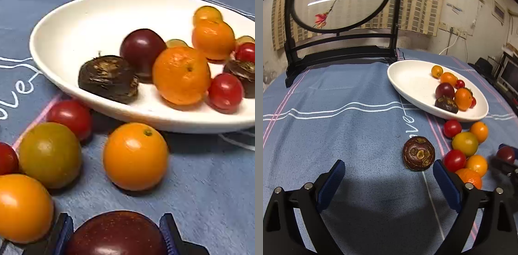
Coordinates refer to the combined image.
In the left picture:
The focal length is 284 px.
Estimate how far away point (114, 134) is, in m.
0.156
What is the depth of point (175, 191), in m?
0.166
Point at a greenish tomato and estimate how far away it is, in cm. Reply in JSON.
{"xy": [50, 154], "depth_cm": 14.7}
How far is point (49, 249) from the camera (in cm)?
9.3
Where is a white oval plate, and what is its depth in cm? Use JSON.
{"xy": [68, 30], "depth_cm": 27.8}
